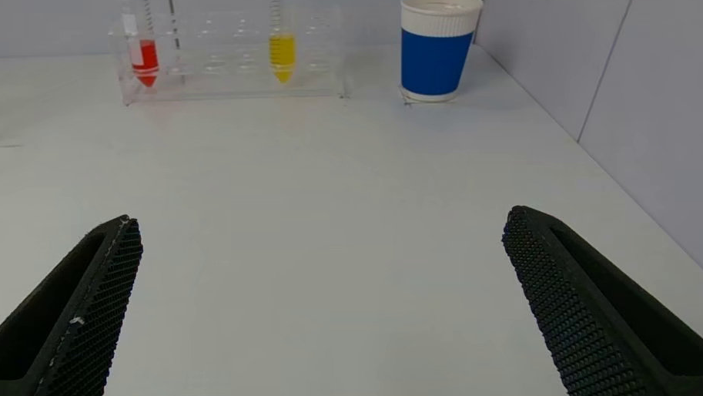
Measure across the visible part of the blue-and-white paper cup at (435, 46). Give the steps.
Actual span ≈ 6.4 cm
Opposite edges: (401, 46), (469, 46)
Span in pixels = 469 - 401 = 68 px
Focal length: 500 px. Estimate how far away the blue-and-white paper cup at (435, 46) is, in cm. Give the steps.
Distance = focal length * actual span / span in pixels = 500 * 6.4 / 68 = 47.1 cm
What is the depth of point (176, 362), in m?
0.269
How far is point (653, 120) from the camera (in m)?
0.352
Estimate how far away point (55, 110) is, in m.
0.533
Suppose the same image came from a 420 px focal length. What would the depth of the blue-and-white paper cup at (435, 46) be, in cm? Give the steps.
Distance = focal length * actual span / span in pixels = 420 * 6.4 / 68 = 39.5 cm
